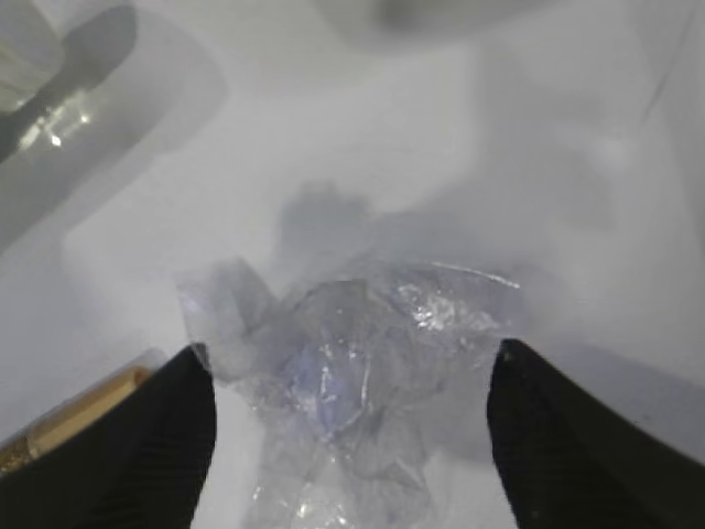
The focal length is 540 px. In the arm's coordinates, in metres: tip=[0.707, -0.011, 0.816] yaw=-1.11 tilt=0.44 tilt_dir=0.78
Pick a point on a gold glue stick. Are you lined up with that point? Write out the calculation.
Gold glue stick: pixel (66, 424)
Spot straight below the gripper: (352, 352)
Offset right in the image ≈ -0.075 m
Offset up in the image ≈ -0.021 m
Image right, in the arm's axes = (cos(yaw), sin(yaw)) = (cos(-1.11), sin(-1.11)) = (0.445, -0.896)
Image up, in the arm's axes = (-sin(yaw), cos(yaw)) = (0.896, 0.445)
Move = offset right × image right + offset up × image up = -0.075 × (0.445, -0.896) + (-0.021) × (0.896, 0.445) = (-0.052, 0.058) m
New position = tip + move = (0.707, -0.011) + (-0.052, 0.058) = (0.655, 0.047) m
Length of the move = √((-0.052)² + 0.058²) = 0.078 m
Lined up (within 0.02 m)? 0.078 ≥ 0.02, so no
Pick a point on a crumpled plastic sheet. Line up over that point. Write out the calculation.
Crumpled plastic sheet: pixel (354, 364)
Spot straight below the gripper: (352, 352)
Offset right in the image ≈ 0.001 m
Offset up in the image ≈ -0.003 m
Image right, in the arm's axes = (cos(yaw), sin(yaw)) = (cos(-1.11), sin(-1.11)) = (0.445, -0.896)
Image up, in the arm's axes = (-sin(yaw), cos(yaw)) = (0.896, 0.445)
Move = offset right × image right + offset up × image up = 0.001 × (0.445, -0.896) + (-0.003) × (0.896, 0.445) = (-0.002, -0.002) m
New position = tip + move = (0.707, -0.011) + (-0.002, -0.002) = (0.705, -0.013) m
Length of the move = √((-0.002)² + (-0.002)²) = 0.003 m
Lined up before moving (within 0.02 m)? 0.003 < 0.02, so yes
